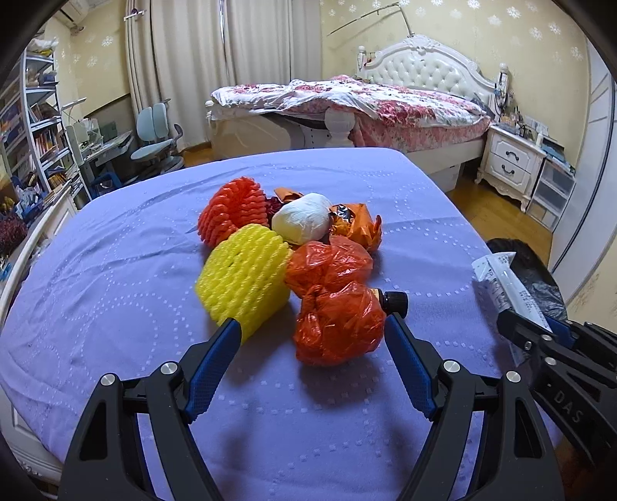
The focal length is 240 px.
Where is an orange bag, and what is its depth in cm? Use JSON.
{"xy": [341, 319], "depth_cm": 11.3}
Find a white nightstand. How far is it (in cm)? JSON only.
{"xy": [502, 169], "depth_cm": 133.1}
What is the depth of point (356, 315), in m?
0.114
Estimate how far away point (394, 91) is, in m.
1.401
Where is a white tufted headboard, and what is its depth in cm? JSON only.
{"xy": [425, 72], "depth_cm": 166.1}
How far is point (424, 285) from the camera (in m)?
0.179
